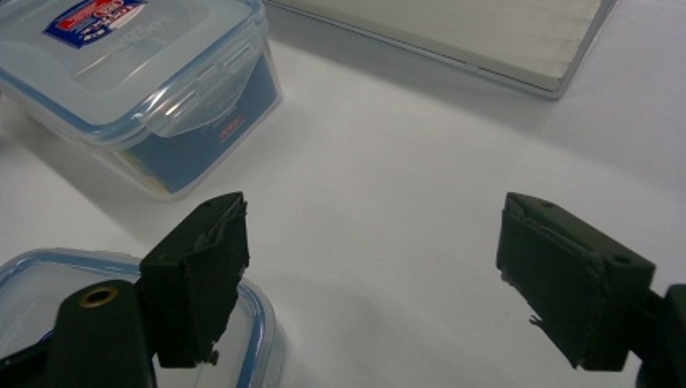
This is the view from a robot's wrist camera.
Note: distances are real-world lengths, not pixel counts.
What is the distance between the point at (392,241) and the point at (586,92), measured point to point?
~16.3 centimeters
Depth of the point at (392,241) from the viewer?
~18.7 centimeters
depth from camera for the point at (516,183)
~19.7 centimeters
